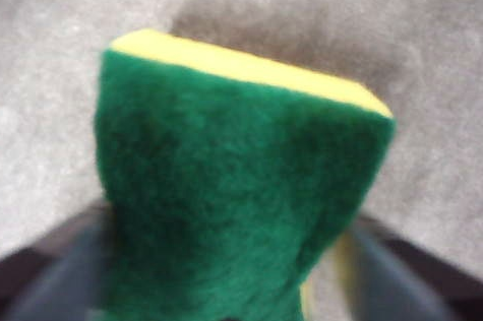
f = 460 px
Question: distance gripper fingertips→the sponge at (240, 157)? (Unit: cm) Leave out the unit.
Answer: 3.3

